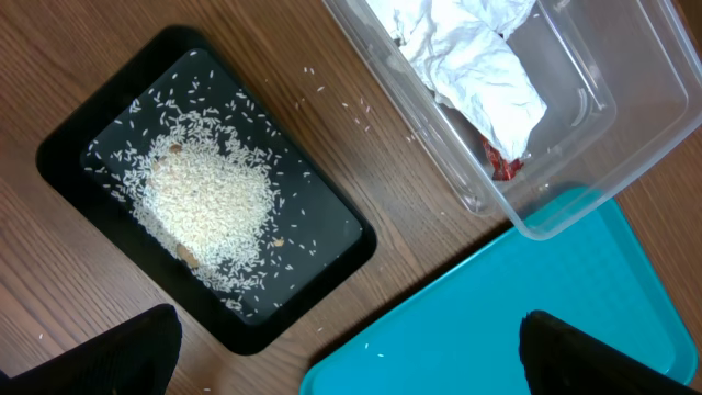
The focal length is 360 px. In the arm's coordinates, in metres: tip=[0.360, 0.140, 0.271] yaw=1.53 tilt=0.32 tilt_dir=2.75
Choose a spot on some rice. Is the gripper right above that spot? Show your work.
Rice: at (208, 198)
Going straight down, the gripper lands at: (322, 189)
Offset right in the picture ≈ -0.113 m
Offset up in the picture ≈ -0.009 m
Picture right, in the arm's axes = (cos(yaw), sin(yaw)) = (cos(1.53), sin(1.53)) = (0.041, 0.999)
Picture up, in the arm's axes = (-sin(yaw), cos(yaw)) = (-0.999, 0.041)
Move = offset right * picture right + offset up * picture up = -0.113 * (0.041, 0.999) + (-0.009) * (-0.999, 0.041) = (0.004, -0.113) m
Goal = tip + move = (0.360, 0.140) + (0.004, -0.113) = (0.364, 0.027) m
Distance to move = sqrt(0.004^2 + (-0.113)^2) = 0.113 m
Lined up (within 0.02 m)? 0.113 >= 0.02, so no
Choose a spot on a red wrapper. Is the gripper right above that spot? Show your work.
Red wrapper: at (504, 162)
Going straight down, the gripper lands at: (322, 189)
Offset right in the picture ≈ 0.166 m
Offset up in the picture ≈ 0.030 m
Picture right, in the arm's axes = (cos(yaw), sin(yaw)) = (cos(1.53), sin(1.53)) = (0.041, 0.999)
Picture up, in the arm's axes = (-sin(yaw), cos(yaw)) = (-0.999, 0.041)
Move = offset right * picture right + offset up * picture up = 0.166 * (0.041, 0.999) + 0.030 * (-0.999, 0.041) = (-0.023, 0.167) m
Goal = tip + move = (0.360, 0.140) + (-0.023, 0.167) = (0.337, 0.307) m
Distance to move = sqrt((-0.023)^2 + 0.167^2) = 0.169 m
Lined up (within 0.02 m)? 0.169 >= 0.02, so no
